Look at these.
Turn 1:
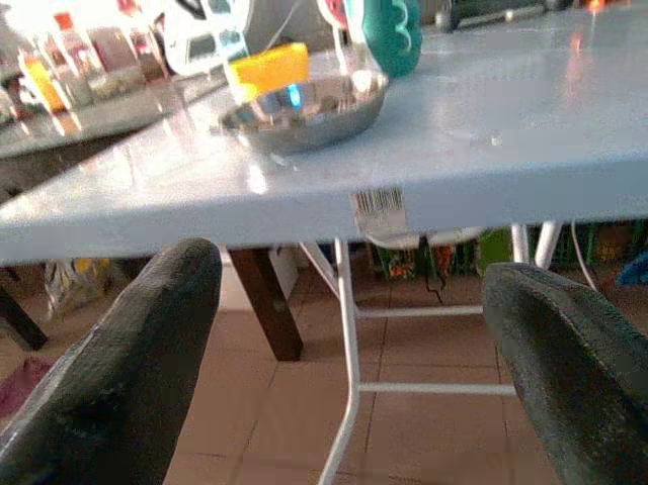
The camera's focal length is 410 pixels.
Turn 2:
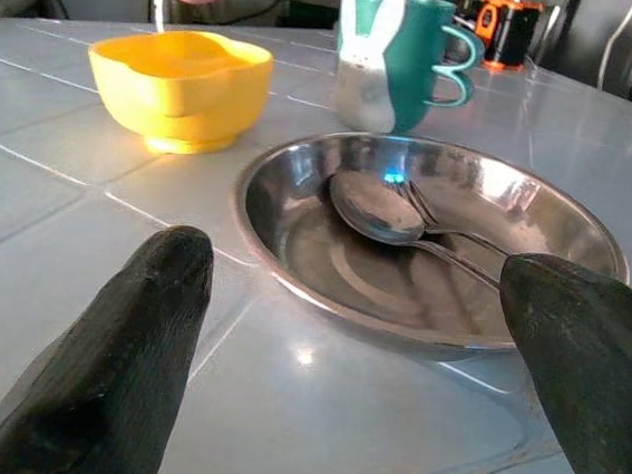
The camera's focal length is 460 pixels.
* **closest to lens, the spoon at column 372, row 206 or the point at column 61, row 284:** the point at column 61, row 284
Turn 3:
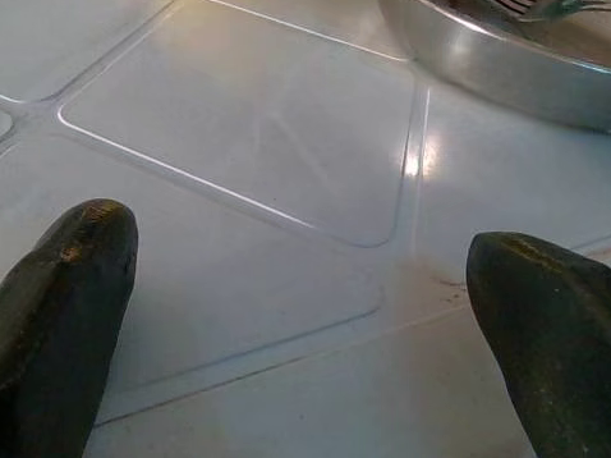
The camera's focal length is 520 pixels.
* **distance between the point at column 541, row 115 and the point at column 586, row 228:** 5.4 cm
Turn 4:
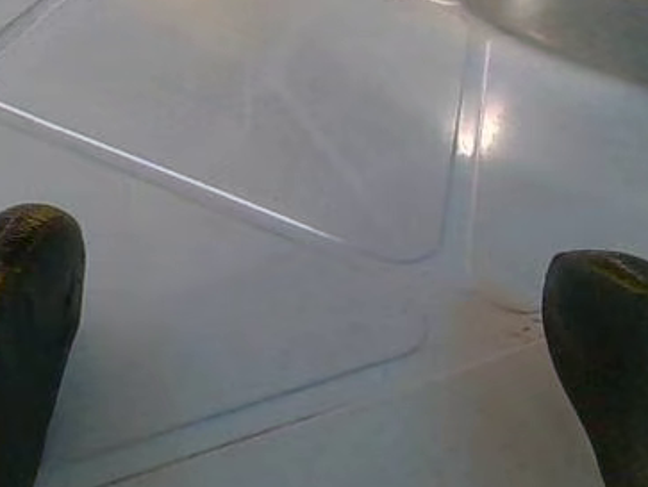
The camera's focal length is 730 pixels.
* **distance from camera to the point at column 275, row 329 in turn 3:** 10.9 cm
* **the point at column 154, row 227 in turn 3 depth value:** 12.4 cm
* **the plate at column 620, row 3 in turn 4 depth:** 17.2 cm
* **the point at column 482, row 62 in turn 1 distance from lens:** 46.1 cm
